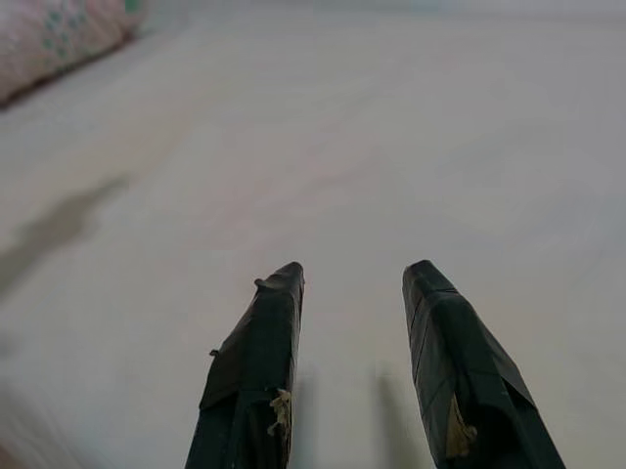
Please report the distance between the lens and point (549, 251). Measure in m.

0.227 m

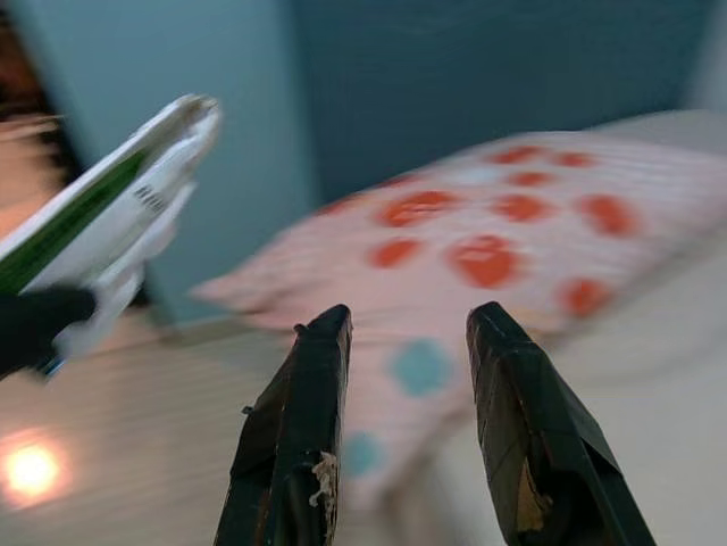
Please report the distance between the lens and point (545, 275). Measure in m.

0.468 m

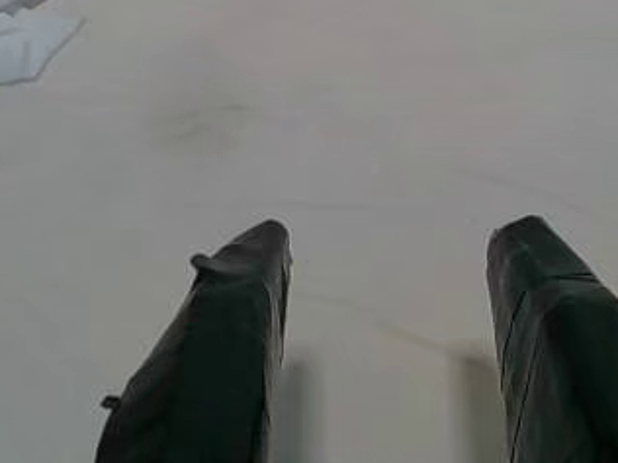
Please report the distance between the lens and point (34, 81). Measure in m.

0.220 m

